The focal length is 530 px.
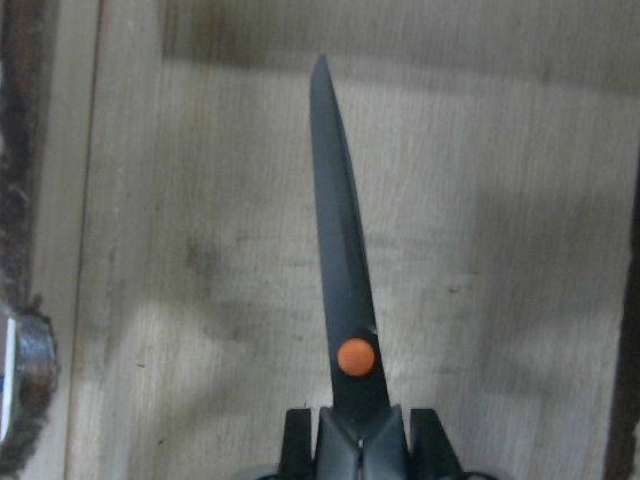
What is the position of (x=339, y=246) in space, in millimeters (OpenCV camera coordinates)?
(5, 2, 142)

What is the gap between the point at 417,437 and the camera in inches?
5.56

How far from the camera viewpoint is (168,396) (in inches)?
7.76

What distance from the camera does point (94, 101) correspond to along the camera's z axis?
14.7cm

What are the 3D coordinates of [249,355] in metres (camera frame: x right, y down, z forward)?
(-0.027, 0.044, 0.198)

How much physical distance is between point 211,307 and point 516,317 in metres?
0.117

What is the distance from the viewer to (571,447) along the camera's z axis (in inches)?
8.35

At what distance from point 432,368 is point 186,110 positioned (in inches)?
5.24

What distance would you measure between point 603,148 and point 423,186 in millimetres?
72

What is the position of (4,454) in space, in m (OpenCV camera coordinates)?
(-0.081, 0.055, 0.134)

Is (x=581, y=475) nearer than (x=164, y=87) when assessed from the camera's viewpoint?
No

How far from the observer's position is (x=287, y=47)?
191 mm

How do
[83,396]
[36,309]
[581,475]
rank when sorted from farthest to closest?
[581,475] > [83,396] > [36,309]

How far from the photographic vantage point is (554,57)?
19.9cm

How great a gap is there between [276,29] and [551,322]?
152 mm

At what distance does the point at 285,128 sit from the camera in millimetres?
193

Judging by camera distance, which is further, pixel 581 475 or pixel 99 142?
pixel 581 475

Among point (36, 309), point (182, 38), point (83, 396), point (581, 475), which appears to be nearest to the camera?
point (36, 309)

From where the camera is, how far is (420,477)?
0.134 m

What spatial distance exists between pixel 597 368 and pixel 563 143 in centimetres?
9.0

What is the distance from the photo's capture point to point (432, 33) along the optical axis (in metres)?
0.194

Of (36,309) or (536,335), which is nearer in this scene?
(36,309)

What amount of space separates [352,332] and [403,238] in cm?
6.7
